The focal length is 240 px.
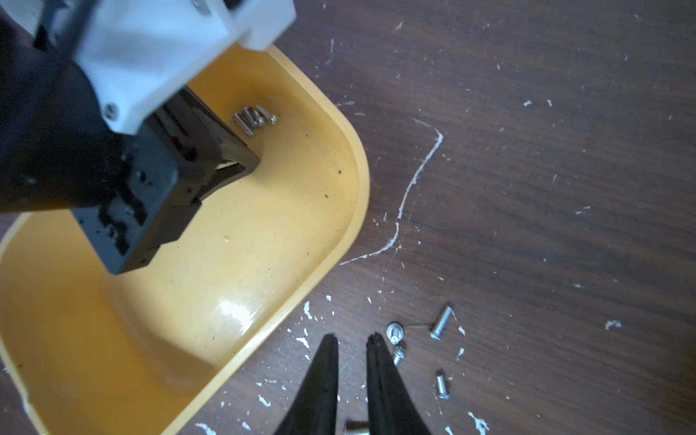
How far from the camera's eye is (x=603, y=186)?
166mm

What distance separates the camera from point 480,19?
188mm

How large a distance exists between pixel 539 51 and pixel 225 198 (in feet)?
0.868

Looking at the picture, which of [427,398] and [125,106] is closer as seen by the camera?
[125,106]

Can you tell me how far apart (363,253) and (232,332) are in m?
0.121

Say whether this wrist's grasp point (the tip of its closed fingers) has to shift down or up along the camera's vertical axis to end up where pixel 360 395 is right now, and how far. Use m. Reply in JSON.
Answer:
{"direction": "down", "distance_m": 0.073}

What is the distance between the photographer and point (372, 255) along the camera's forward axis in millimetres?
185

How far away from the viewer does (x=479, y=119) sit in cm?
18.2

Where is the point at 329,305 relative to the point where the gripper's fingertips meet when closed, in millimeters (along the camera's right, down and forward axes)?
(-14, 14, 91)

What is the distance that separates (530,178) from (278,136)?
7.58 inches

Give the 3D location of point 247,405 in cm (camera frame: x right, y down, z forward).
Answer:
(-7.8, 13.9, 19.0)

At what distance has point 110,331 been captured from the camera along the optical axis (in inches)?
7.75

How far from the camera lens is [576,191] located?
168 mm

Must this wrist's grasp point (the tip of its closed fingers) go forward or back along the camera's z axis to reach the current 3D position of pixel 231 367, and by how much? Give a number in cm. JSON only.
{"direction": "forward", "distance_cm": 2.8}

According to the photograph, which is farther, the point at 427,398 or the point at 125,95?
the point at 427,398

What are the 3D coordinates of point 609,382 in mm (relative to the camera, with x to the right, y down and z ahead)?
(167, 101, 156)

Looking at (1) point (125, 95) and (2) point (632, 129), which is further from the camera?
(2) point (632, 129)

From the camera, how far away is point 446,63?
0.189 meters

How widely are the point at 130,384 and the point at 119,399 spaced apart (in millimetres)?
11

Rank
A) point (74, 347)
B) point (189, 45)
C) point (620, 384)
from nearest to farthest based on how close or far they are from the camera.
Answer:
point (189, 45) < point (620, 384) < point (74, 347)

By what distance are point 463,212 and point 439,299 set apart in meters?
0.061

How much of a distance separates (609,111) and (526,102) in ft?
0.175

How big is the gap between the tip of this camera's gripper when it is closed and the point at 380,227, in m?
0.102

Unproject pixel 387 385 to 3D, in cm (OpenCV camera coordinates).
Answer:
(1.1, 4.6, 7.0)

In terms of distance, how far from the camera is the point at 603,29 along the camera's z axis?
17.4cm

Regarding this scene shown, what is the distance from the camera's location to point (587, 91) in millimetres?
172

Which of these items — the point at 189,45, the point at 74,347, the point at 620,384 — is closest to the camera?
the point at 189,45
